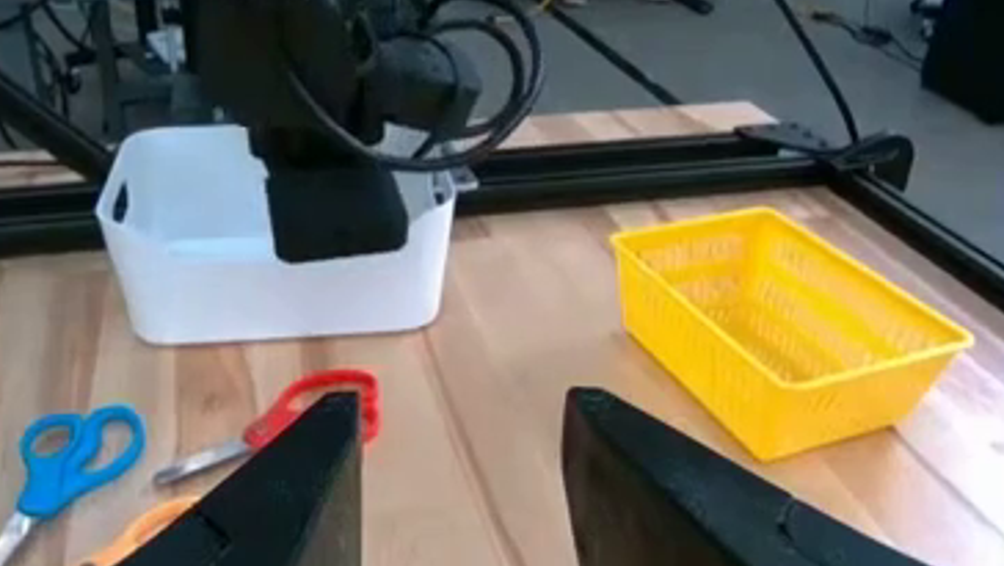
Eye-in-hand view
- Check whether the yellow basket near [801, 346] measures more than 0.08 m from side to side. Answer yes or no.
- Yes.
- So how far away from us is the yellow basket near [801, 346] in this picture? Roughly is fine.
- About 0.50 m.
